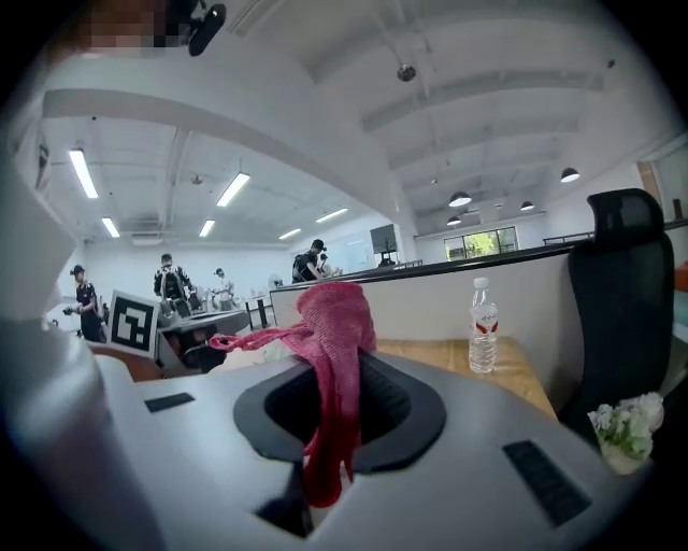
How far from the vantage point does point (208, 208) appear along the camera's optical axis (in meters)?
3.594

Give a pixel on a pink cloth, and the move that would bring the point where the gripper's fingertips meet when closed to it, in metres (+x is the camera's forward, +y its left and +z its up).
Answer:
(334, 323), offset (-0.009, 0.000, 0.021)

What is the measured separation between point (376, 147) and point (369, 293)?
11.684ft

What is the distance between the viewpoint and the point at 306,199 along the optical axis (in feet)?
14.790

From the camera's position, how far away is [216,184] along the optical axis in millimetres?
2884

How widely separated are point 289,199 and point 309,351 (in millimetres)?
4975

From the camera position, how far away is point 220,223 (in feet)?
14.780

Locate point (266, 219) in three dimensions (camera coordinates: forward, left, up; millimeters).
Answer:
(5119, 2725, 1797)

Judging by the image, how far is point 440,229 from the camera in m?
5.315

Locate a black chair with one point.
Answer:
(629,302)

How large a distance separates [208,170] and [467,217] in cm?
749.2

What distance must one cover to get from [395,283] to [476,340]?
1.118 ft

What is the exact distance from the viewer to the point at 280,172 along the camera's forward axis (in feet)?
10.327

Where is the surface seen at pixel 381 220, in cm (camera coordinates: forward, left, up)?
(500.3, -113.7, 163.9)

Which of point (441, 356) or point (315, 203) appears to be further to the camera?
point (315, 203)

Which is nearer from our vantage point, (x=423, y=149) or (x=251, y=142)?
(x=251, y=142)

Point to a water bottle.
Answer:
[483,323]

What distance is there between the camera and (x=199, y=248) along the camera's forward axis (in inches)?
183.13

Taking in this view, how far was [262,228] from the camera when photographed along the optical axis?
5745 millimetres

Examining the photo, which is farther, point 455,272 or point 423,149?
point 423,149
